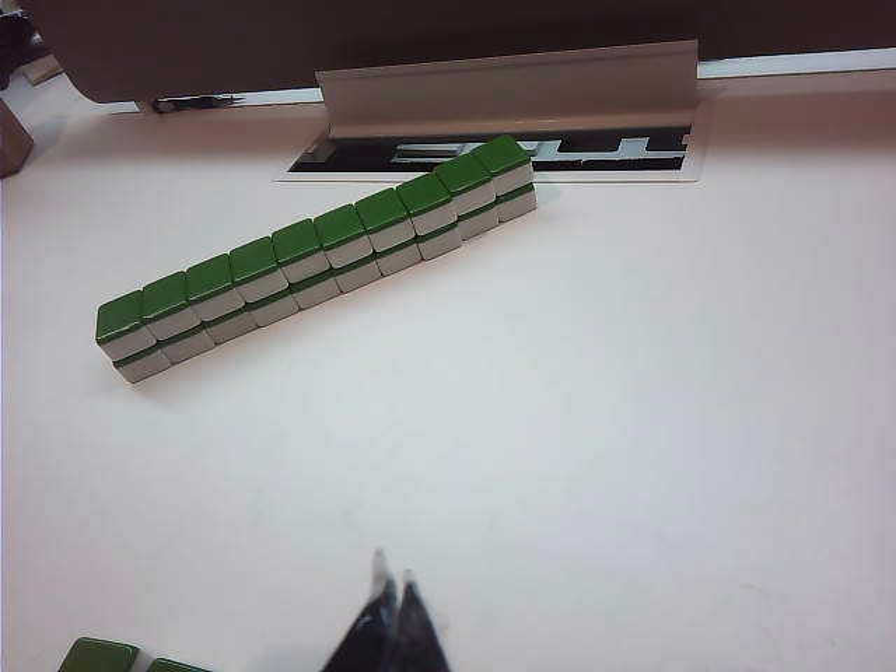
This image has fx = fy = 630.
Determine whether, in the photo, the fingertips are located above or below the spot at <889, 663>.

above

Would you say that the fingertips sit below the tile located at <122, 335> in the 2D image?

yes

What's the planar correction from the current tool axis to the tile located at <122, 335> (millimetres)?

225 millimetres left and 147 millimetres down

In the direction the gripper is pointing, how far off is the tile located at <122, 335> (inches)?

12.0 inches

